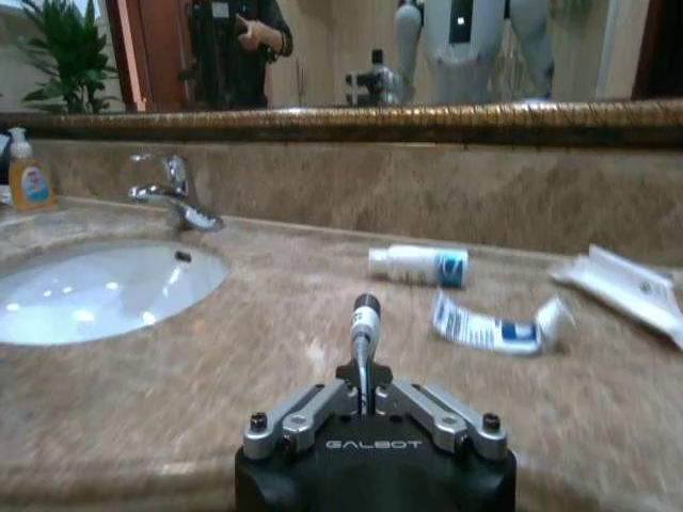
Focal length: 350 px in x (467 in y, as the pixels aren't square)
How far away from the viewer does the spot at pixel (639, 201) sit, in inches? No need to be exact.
19 inches
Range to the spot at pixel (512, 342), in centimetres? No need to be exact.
37 centimetres
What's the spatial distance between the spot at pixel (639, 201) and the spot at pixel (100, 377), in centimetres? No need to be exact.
70 centimetres
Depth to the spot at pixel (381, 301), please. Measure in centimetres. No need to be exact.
46 centimetres
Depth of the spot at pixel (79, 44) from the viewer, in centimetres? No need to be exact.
114 centimetres
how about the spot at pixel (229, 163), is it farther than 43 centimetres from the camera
yes
